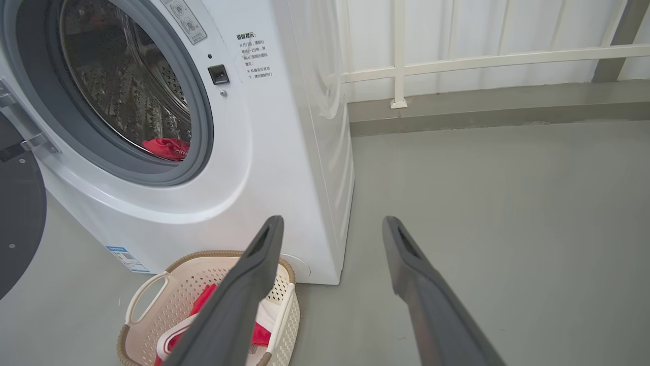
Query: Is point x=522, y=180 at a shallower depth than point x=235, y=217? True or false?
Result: false
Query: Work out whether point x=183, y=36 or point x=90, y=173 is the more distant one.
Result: point x=90, y=173
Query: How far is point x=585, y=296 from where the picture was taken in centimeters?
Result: 43.7
